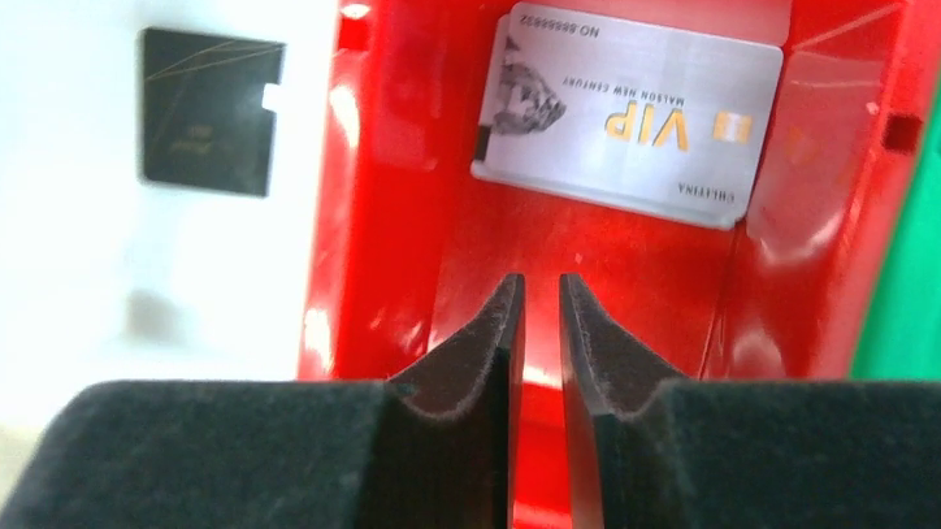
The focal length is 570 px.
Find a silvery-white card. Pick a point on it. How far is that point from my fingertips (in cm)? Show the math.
Where the fingertips would meet: pixel (541, 284), depth ≈ 15.0 cm
Silvery-white card: pixel (627, 113), depth ≈ 18.2 cm
Ahead = object depth - fingertip depth = 18.2 - 15.0 = 3.2 cm
Right of the fingertips ≈ 2.7 cm
Down from the fingertips ≈ -5.1 cm
Total distance = sqrt(ahead^2 + right^2 + down^2) = sqrt(3.2^2 + 2.7^2 + (-5.1)^2) = 6.6 cm
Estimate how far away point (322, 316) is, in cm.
12.9
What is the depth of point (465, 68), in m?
0.166
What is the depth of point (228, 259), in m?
0.212
